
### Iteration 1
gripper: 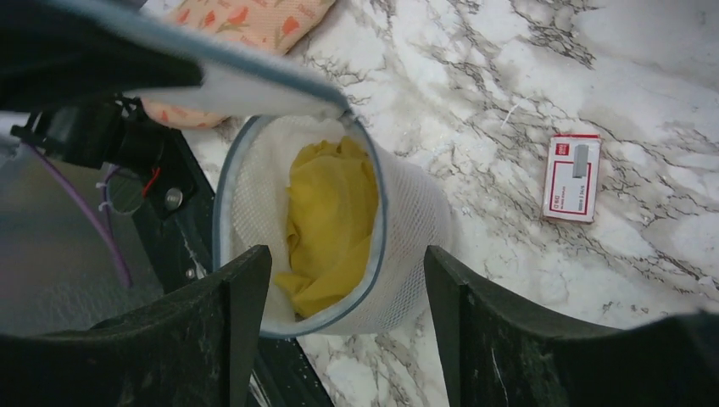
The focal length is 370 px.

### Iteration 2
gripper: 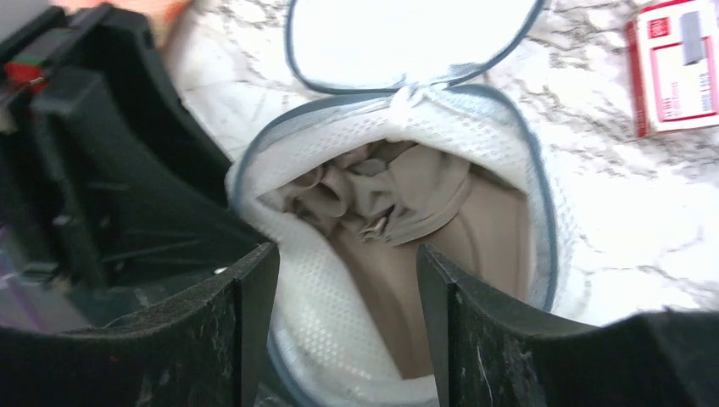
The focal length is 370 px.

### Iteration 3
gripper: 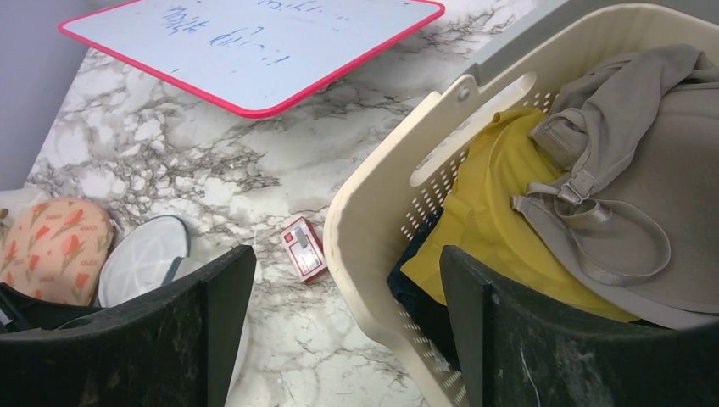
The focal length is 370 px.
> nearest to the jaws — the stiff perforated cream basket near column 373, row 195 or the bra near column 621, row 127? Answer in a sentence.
Given the stiff perforated cream basket near column 373, row 195 and the bra near column 621, row 127, the closer one to the gripper is the stiff perforated cream basket.
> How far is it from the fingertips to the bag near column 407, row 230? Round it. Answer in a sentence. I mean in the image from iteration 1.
The separation between the fingertips and the bag near column 407, row 230 measures 9 cm.
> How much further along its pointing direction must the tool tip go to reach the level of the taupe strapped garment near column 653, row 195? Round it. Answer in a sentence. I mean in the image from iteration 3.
The axial distance from the jaws to the taupe strapped garment near column 653, row 195 is 6 cm.
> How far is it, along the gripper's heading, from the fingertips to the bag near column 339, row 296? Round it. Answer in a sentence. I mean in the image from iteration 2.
Along where the gripper points, the separation between its tips and the bag near column 339, row 296 is 1 cm.
